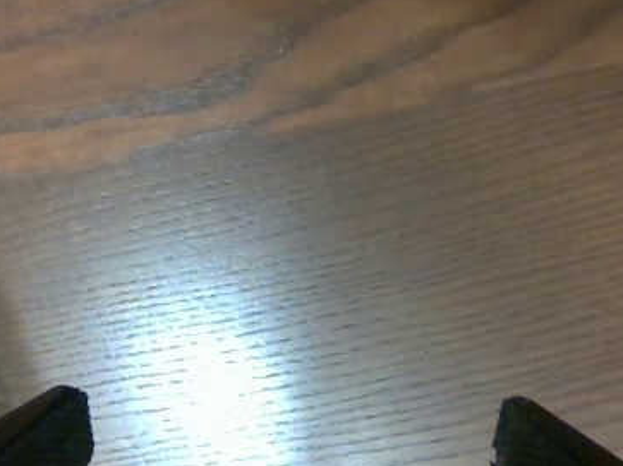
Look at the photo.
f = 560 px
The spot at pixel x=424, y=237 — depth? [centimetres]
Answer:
~21.2cm
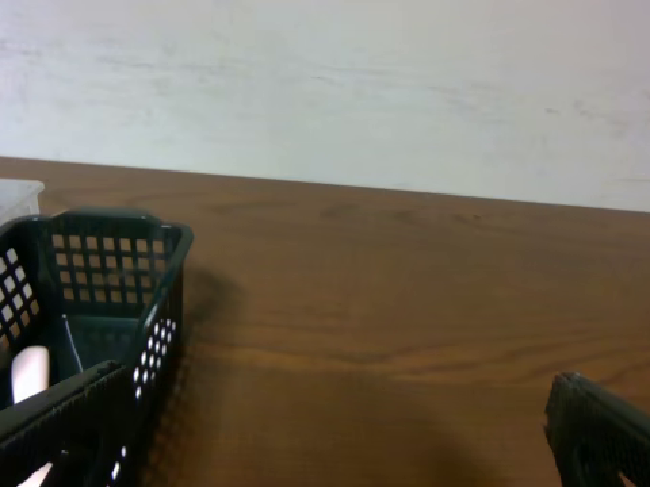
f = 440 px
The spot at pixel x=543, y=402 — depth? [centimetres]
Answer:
~30.9cm
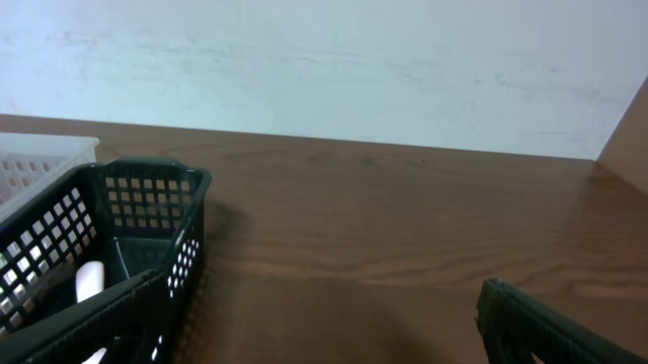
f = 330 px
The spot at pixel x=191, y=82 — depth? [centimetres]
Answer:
~55.3cm
